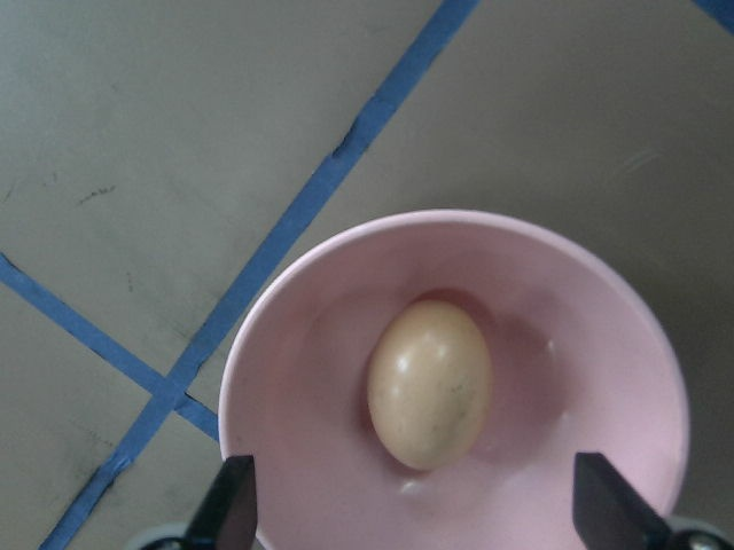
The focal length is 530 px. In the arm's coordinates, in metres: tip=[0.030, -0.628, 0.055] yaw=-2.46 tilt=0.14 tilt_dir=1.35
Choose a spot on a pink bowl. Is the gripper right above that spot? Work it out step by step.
Pink bowl: pixel (587, 375)
Where the gripper would land: (413, 427)
Offset right in the picture ≈ 0.058 m
Offset up in the picture ≈ 0.020 m
Picture right, in the arm's axes = (cos(yaw), sin(yaw)) = (cos(-2.46), sin(-2.46)) = (-0.777, -0.630)
Picture up, in the arm's axes = (-sin(yaw), cos(yaw)) = (0.630, -0.777)
Move = offset right × picture right + offset up × picture up = 0.058 × (-0.777, -0.630) + 0.020 × (0.630, -0.777) = (-0.032, -0.052) m
New position = tip + move = (0.030, -0.628) + (-0.032, -0.052) = (-0.002, -0.680) m
Distance to move = √((-0.032)² + (-0.052)²) = 0.061 m
Lined up (within 0.02 m)? 0.061 ≥ 0.02, so no
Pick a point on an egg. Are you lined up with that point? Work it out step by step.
Egg: pixel (429, 377)
Where the gripper would land: (413, 427)
Offset right in the picture ≈ 0.005 m
Offset up in the picture ≈ 0.016 m
Picture right, in the arm's axes = (cos(yaw), sin(yaw)) = (cos(-2.46), sin(-2.46)) = (-0.777, -0.630)
Picture up, in the arm's axes = (-sin(yaw), cos(yaw)) = (0.630, -0.777)
Move = offset right × picture right + offset up × picture up = 0.005 × (-0.777, -0.630) + 0.016 × (0.630, -0.777) = (0.006, -0.016) m
New position = tip + move = (0.030, -0.628) + (0.006, -0.016) = (0.036, -0.644) m
Distance to move = √(0.006² + (-0.016)²) = 0.017 m
Lined up (within 0.02 m)? 0.017 < 0.02, so yes
